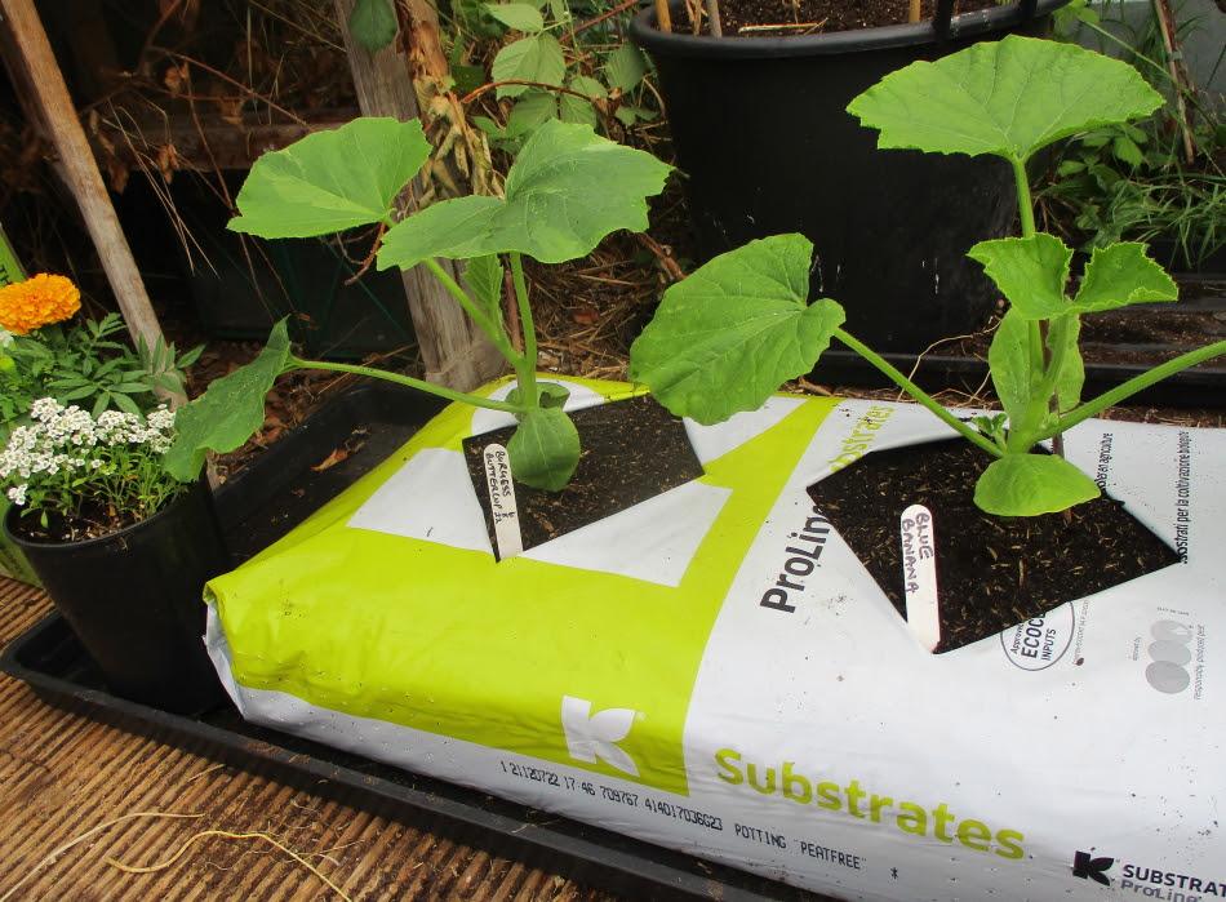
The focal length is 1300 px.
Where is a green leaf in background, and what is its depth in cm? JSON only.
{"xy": [1003, 100], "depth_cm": 83.4}
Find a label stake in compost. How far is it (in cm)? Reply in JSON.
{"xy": [920, 574], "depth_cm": 84.6}
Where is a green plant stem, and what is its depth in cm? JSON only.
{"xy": [407, 381], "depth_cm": 97.4}
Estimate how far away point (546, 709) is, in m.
0.86
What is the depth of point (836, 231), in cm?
120.6
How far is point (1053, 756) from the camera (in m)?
0.76
